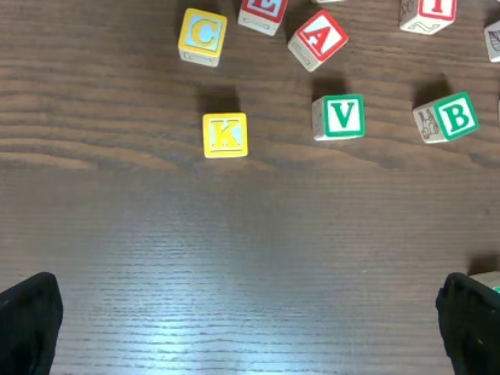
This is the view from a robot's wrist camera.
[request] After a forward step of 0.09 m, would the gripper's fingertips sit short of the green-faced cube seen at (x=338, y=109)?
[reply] Yes.
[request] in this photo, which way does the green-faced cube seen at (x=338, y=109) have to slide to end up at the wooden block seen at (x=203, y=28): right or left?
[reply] Left.
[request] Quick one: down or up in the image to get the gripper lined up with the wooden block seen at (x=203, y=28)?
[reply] Up.
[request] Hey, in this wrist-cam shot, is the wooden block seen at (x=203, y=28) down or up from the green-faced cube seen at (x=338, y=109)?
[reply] Up.
